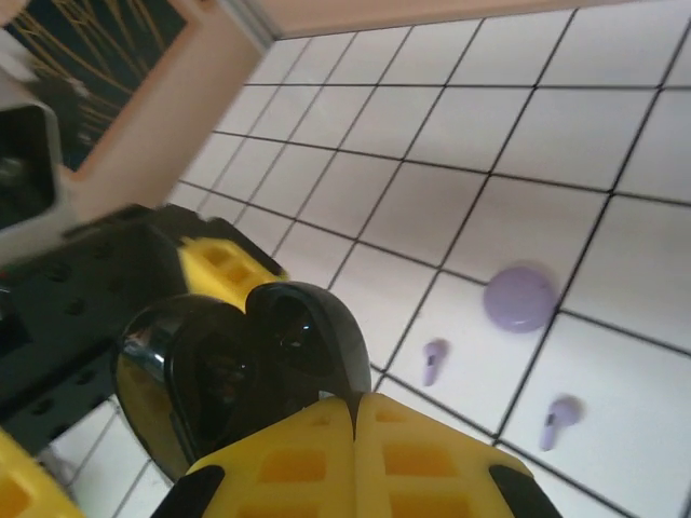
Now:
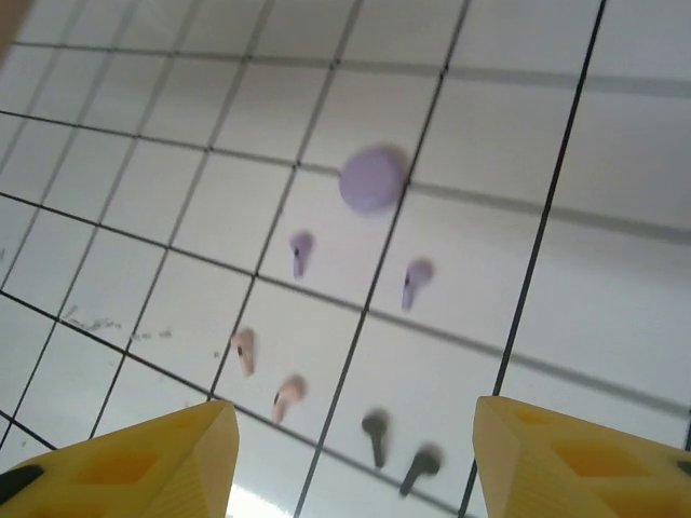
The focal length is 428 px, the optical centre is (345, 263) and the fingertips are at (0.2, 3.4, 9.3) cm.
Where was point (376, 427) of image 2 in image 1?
out of view
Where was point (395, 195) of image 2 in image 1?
[544, 318]
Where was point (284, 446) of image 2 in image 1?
out of view
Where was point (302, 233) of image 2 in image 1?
[439, 342]
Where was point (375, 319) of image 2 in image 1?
[508, 453]
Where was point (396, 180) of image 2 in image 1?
[548, 304]
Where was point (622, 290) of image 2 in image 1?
out of view
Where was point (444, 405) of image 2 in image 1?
out of view
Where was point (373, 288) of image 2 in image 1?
[508, 415]
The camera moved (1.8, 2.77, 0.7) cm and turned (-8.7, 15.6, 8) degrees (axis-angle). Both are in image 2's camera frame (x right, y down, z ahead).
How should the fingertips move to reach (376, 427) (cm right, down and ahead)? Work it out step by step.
In image 1: out of view, so can't triangulate
Depth by eye ≈ 28.4 cm
Right of the camera = (x − centre x) × depth / focal length = (376 − 345) × 28.4 / 428 = 2.1 cm
Down from the camera = (y − centre y) × depth / focal length = (427 − 263) × 28.4 / 428 = 10.9 cm
Offset = (right, down, depth) − fingertips = (2.1, 10.9, 28.4) − (0.2, 3.4, 9.3) = (1.9, 7.5, 19.1) cm
Between the fingers? no
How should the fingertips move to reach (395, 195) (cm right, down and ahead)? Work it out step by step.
In image 1: (544, 318)
Lens distortion: small
With the camera's turn undone = (544, 318) rotated by (8.7, -15.6, -8) degrees = (416, 233)
Parallax in y = 233 − 195 = 38 px
Pixels from centre = 233 − 263 = -30 px
Depth = (focal length × move down − pixels from centre × move ahead) / parallax = (428 × 2.77 − (-30) × 0.7) / 38 = (1185.56 − (-21)) / 38 = 1206.56 / 38 = 31.8 cm
Right of the camera = (x − centre x) × depth / focal length = (395 − 345) × 31.8 / 428 = 3.7 cm
Down from the camera = (y − centre y) × depth / focal length = (195 − 263) × 31.8 / 428 = -5.1 cm
Offset = (right, down, depth) − fingertips = (3.7, -5.1, 31.8) − (0.2, 3.4, 9.3) = (3.5, -8.5, 22.5) cm
Between the fingers? no
